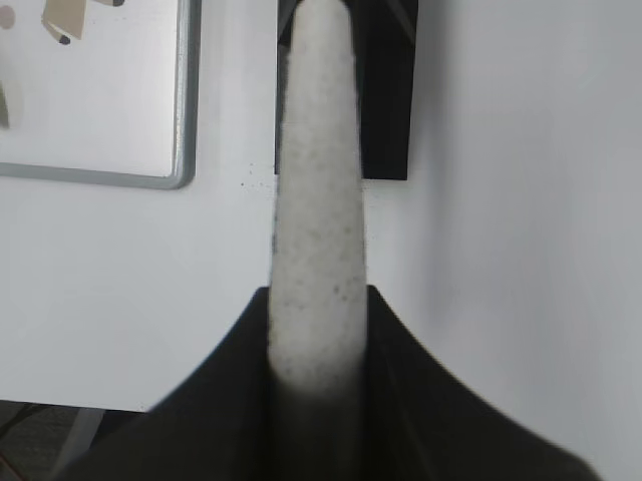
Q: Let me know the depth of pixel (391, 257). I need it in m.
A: 0.304 m.
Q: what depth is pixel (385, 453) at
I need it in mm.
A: 74 mm.
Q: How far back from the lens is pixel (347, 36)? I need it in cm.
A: 9.7 cm.
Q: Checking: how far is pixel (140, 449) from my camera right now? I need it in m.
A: 0.061 m.
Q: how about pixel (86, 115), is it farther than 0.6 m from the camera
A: No.
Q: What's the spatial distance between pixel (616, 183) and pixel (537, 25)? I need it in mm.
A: 102 mm.
